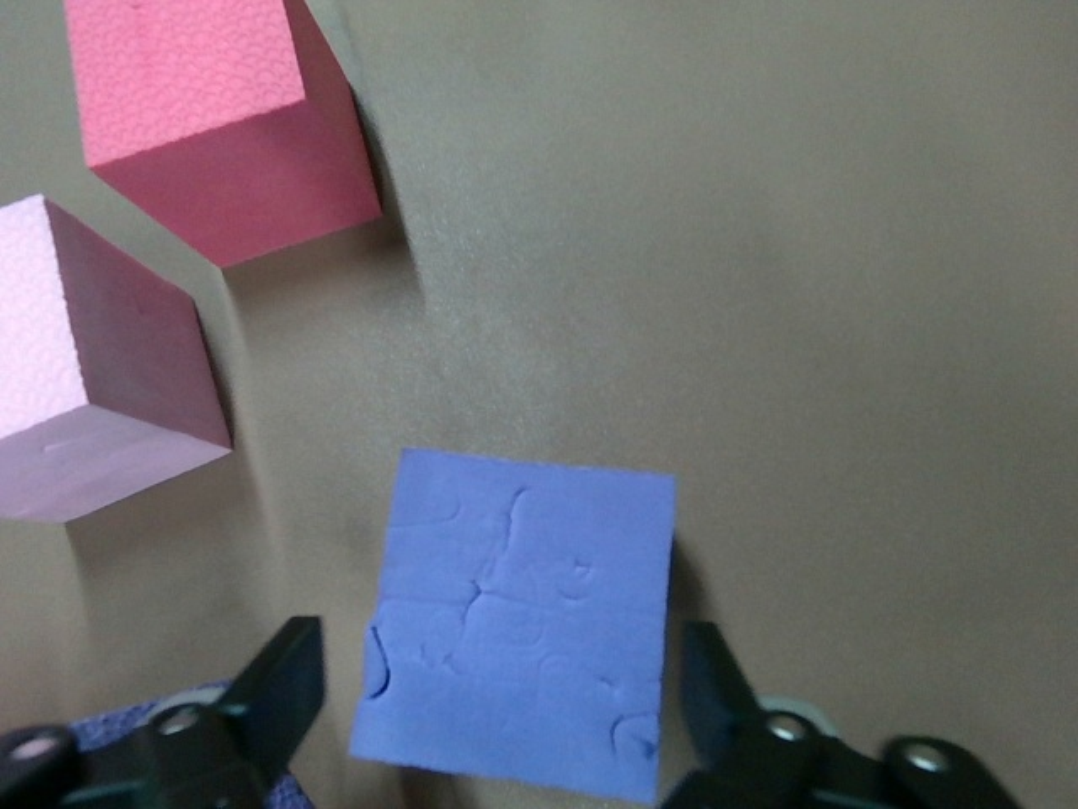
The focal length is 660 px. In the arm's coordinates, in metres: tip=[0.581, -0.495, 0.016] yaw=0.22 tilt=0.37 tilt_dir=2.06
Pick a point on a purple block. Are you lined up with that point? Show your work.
Purple block: pixel (514, 664)
Going straight down, the gripper lands at: (503, 659)
Gap right in the picture ≈ 0.009 m
Gap up in the picture ≈ 0.003 m
Picture right, in the arm's axes = (cos(yaw), sin(yaw)) = (cos(0.22), sin(0.22)) = (0.976, 0.218)
Picture up, in the arm's axes = (-sin(yaw), cos(yaw)) = (-0.218, 0.976)
Move = gap right × picture right + gap up × picture up = 0.009 × (0.976, 0.218) + 0.003 × (-0.218, 0.976) = (0.008, 0.005) m
Goal = tip + move = (0.581, -0.495) + (0.008, 0.005) = (0.589, -0.490) m
Length of the move = √(0.008² + 0.005²) = 0.009 m
Lined up (within 0.02 m)? 0.009 < 0.02, so yes
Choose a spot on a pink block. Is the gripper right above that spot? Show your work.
Pink block: pixel (110, 412)
Going straight down, the gripper lands at: (503, 659)
Gap right in the picture ≈ -0.087 m
Gap up in the picture ≈ 0.059 m
Picture right, in the arm's axes = (cos(yaw), sin(yaw)) = (cos(0.22), sin(0.22)) = (0.976, 0.218)
Picture up, in the arm's axes = (-sin(yaw), cos(yaw)) = (-0.218, 0.976)
Move = gap right × picture right + gap up × picture up = -0.087 × (0.976, 0.218) + 0.059 × (-0.218, 0.976) = (-0.098, 0.039) m
Goal = tip + move = (0.581, -0.495) + (-0.098, 0.039) = (0.483, -0.456) m
Length of the move = √((-0.098)² + 0.039²) = 0.105 m
Lined up (within 0.02 m)? 0.105 ≥ 0.02, so no
